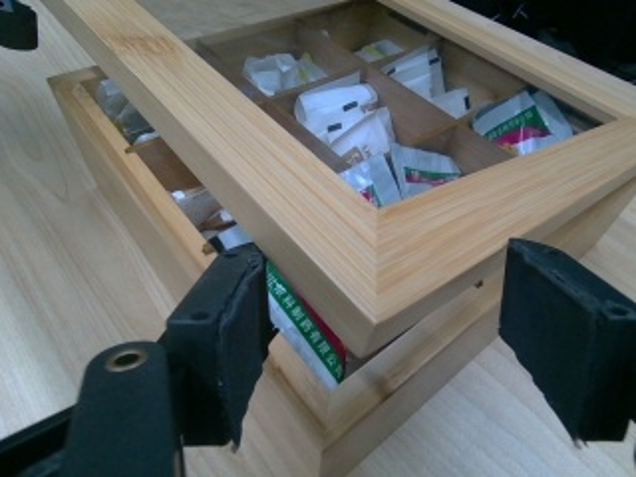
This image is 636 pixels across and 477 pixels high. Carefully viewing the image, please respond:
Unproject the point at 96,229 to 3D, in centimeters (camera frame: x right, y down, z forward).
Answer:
(-12.9, -0.5, 26.2)

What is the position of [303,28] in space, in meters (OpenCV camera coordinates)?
(-0.009, -0.138, 0.285)

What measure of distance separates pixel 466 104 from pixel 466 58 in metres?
0.029

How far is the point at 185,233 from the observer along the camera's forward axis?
0.164m

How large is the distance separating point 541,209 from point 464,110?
0.548 feet

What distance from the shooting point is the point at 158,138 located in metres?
0.200

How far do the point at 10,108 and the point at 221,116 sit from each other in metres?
0.281

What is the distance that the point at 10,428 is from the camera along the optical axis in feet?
0.623

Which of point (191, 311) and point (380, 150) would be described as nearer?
point (191, 311)

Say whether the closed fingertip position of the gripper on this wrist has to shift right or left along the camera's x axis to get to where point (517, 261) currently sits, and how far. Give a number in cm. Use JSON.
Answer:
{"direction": "right", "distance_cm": 2.5}

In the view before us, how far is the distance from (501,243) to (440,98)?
0.194 metres

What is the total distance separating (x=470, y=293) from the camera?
147mm

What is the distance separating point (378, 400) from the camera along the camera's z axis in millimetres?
125

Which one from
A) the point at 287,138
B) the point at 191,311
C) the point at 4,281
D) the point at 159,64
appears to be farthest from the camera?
the point at 4,281

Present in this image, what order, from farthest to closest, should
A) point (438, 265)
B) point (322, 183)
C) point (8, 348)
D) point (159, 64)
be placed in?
point (8, 348) → point (159, 64) → point (322, 183) → point (438, 265)

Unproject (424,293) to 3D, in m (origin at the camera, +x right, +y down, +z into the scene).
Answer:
(0.023, 0.012, 0.091)

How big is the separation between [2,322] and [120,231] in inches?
2.82

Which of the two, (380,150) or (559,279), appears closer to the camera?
(559,279)

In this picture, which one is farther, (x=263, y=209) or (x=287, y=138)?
(x=287, y=138)

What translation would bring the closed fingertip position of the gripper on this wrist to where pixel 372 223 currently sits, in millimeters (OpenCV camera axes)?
(-3, -10, -5)

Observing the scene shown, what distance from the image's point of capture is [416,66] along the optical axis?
26.8 centimetres

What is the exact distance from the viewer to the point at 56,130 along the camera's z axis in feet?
1.056

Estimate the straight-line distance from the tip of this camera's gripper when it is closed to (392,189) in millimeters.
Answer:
68

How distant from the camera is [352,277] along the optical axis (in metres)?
0.091

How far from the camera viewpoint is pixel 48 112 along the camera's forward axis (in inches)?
13.21

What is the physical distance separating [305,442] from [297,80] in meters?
0.210

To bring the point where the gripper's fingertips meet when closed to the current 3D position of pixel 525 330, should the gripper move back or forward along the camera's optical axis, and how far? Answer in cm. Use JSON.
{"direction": "back", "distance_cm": 2.7}
